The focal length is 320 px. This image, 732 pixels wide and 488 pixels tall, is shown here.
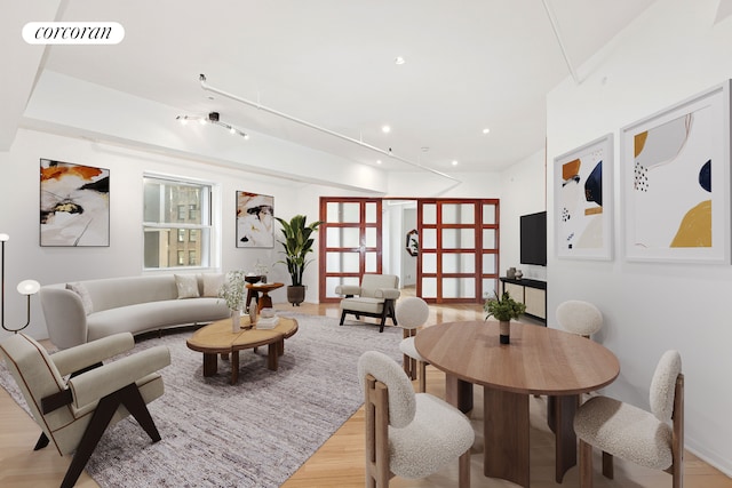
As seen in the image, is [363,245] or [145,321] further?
[363,245]

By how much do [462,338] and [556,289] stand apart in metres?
1.85

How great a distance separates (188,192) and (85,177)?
5.50 feet

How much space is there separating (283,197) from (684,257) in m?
6.85

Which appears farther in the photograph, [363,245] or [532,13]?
[363,245]

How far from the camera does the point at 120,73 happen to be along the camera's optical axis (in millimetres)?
3367

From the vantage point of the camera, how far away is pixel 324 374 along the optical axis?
3.36 meters

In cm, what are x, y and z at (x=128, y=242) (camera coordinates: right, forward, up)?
(-380, 517, 2)

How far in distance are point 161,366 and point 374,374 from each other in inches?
60.9

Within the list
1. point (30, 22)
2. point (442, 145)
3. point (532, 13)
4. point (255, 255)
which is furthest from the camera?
point (255, 255)

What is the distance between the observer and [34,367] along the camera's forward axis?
5.43ft

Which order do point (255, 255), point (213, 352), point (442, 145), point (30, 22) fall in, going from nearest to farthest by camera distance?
1. point (30, 22)
2. point (213, 352)
3. point (442, 145)
4. point (255, 255)

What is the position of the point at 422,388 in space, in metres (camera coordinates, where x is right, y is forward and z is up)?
(0.48, 2.76, -1.23)

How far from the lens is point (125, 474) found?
6.13 feet

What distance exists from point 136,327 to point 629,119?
18.8 ft

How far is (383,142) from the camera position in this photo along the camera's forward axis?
5582 mm

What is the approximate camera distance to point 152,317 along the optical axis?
14.5ft

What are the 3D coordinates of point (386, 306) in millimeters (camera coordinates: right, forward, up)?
(322, 5195, -1012)

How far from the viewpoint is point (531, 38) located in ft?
9.04

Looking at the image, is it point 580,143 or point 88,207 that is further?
point 88,207

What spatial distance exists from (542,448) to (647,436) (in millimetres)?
814

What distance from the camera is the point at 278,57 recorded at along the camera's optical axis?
308 cm

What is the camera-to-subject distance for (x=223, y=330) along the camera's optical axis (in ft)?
11.4
